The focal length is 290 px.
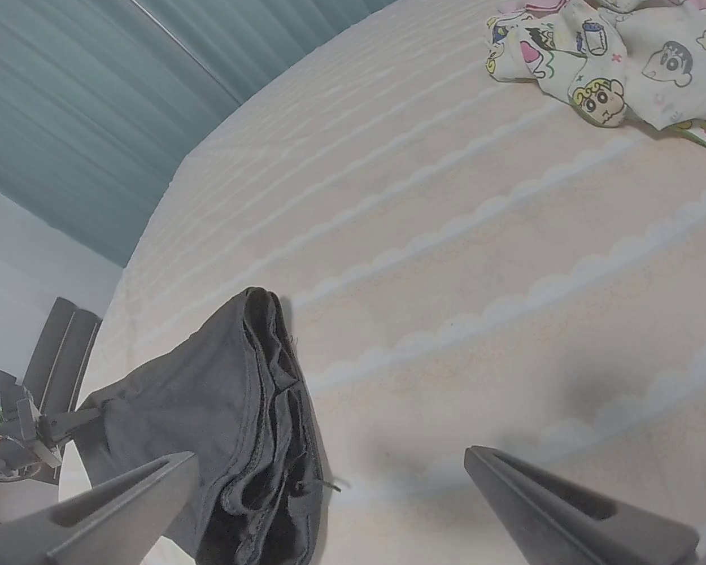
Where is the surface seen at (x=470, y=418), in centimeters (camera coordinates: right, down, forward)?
(6.2, 6.9, 13.8)

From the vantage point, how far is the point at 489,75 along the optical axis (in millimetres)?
293

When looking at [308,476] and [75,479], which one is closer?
[308,476]

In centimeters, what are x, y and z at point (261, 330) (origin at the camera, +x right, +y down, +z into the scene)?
(-7.0, 3.7, 21.7)

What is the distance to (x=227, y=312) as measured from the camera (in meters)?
0.222

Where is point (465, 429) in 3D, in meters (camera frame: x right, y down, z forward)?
(0.059, 0.074, 0.136)

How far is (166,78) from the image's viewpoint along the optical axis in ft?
3.802

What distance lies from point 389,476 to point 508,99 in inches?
13.40

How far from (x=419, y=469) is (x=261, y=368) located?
0.125m

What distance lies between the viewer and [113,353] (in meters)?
0.458

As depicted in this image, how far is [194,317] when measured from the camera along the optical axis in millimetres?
340

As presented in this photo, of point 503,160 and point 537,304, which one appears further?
point 503,160

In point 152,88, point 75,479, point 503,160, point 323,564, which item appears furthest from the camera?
point 152,88

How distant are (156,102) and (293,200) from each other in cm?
156.6

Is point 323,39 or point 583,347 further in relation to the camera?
point 323,39

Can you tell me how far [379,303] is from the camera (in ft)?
0.682

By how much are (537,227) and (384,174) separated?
0.526 feet

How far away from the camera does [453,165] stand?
244mm

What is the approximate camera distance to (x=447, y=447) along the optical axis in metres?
0.135

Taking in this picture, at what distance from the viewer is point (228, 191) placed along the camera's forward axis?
51.1 centimetres

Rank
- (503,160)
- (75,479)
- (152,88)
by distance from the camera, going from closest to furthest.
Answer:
(503,160) < (75,479) < (152,88)

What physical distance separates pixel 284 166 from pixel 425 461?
42.2 cm

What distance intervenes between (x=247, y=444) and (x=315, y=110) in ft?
1.790
